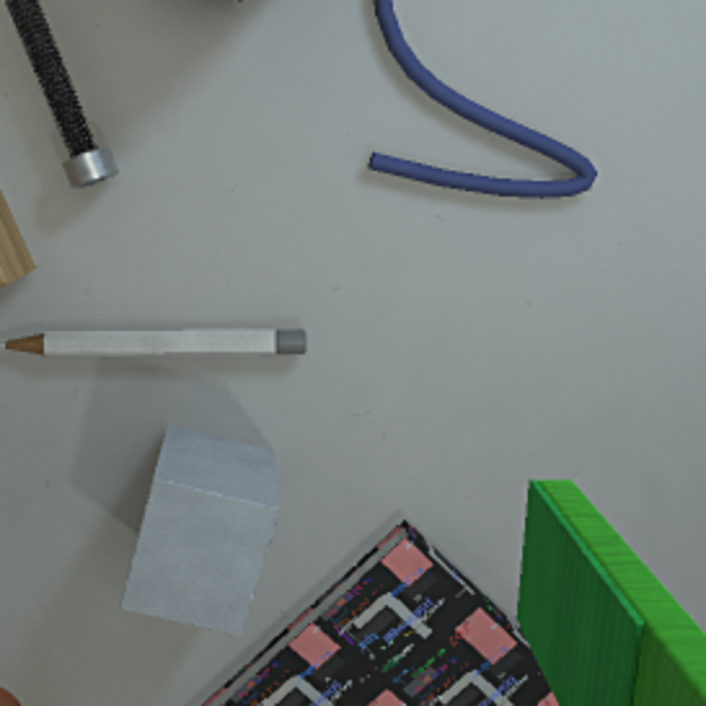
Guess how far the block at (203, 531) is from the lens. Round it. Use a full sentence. Measured from the camera, the block at (203, 531) is 29 cm away.
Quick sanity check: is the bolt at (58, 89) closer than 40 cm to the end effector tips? yes
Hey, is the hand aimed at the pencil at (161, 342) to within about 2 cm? no
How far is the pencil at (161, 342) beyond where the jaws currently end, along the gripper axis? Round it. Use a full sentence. The forward distance from the fingertips along the gripper's pointing direction to the pencil at (161, 342) is 21 cm.
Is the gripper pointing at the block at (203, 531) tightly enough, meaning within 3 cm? no
